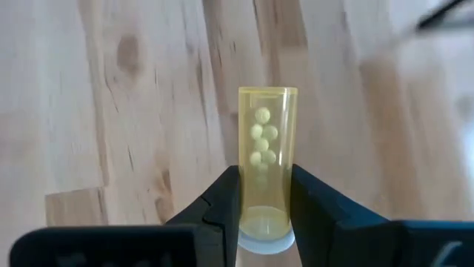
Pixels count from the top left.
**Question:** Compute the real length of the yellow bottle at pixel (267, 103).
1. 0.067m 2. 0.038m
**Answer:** 1

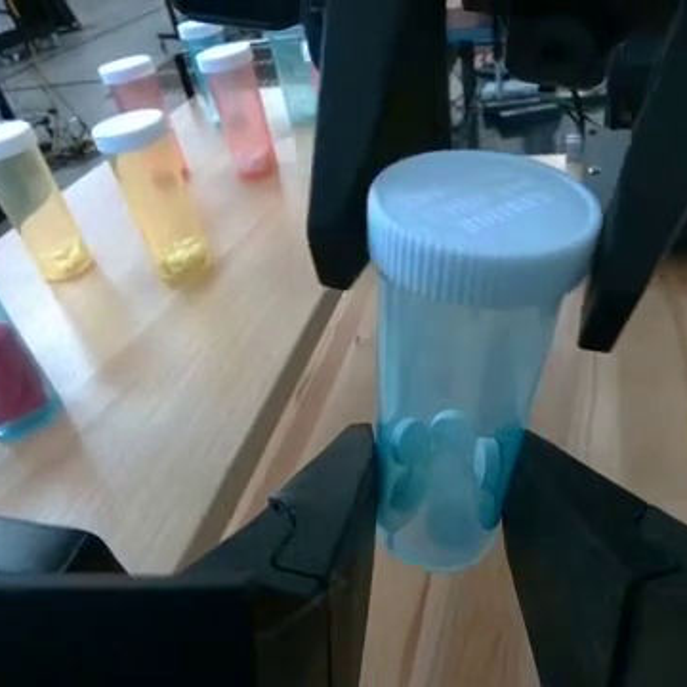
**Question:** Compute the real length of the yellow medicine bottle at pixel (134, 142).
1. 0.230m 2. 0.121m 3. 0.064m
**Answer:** 3

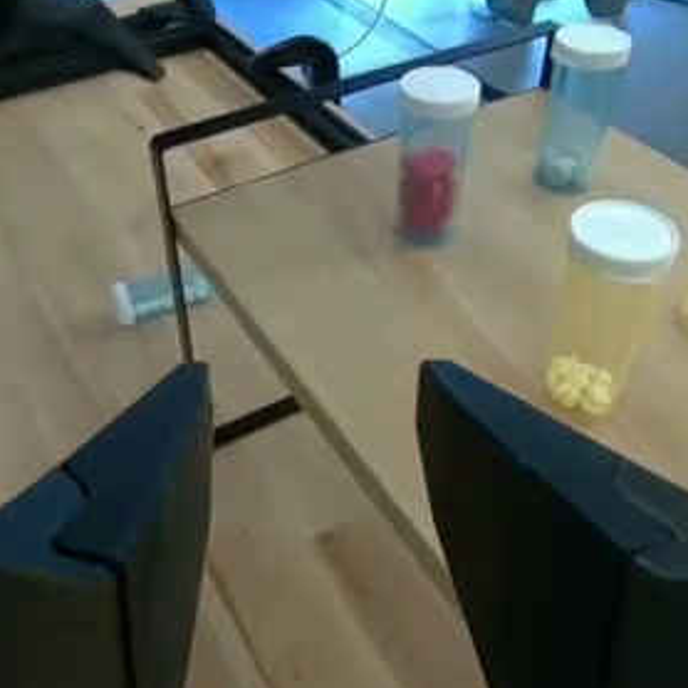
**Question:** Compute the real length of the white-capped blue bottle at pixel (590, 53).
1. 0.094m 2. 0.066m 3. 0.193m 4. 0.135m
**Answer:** 2

